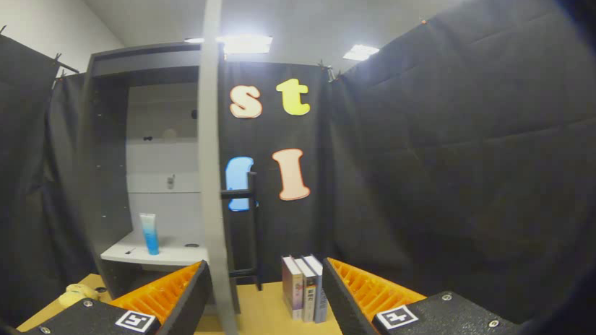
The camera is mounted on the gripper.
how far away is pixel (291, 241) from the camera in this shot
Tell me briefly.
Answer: Pixel (291, 241) lies at roughly 1.267m from the camera.
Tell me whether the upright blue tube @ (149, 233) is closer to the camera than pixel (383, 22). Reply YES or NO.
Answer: YES
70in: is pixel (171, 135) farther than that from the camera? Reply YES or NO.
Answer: NO
